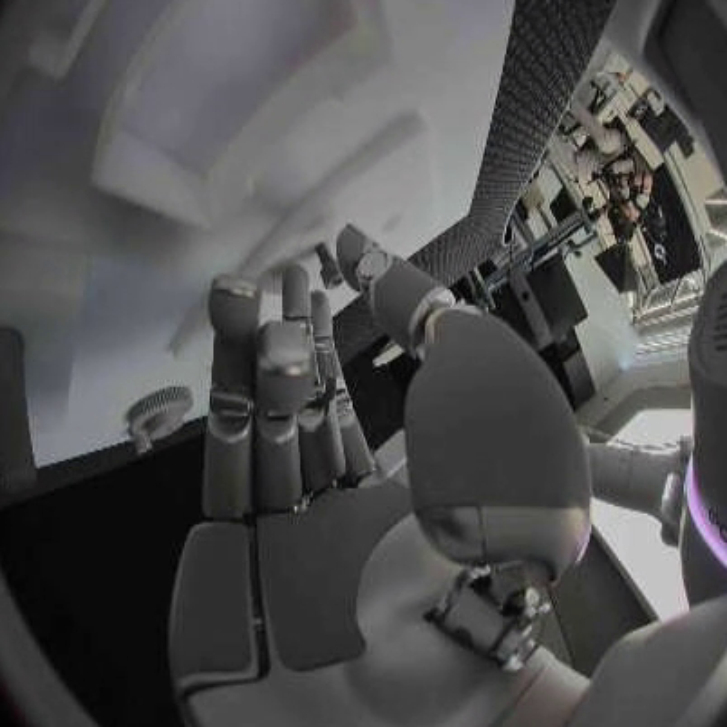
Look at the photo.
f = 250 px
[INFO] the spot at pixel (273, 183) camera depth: 81 mm
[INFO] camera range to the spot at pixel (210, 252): 92 mm
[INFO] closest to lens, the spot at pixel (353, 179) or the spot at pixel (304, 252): The spot at pixel (353, 179)
